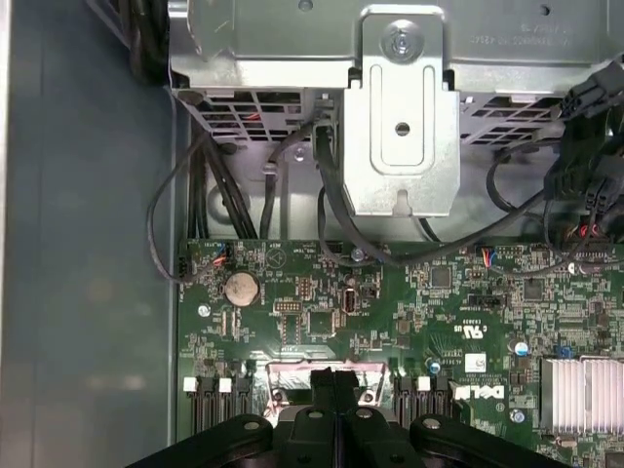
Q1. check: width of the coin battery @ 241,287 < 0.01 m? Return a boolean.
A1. false

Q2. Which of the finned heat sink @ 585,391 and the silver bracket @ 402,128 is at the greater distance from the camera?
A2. finned heat sink

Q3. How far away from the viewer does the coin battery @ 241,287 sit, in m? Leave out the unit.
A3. 0.236

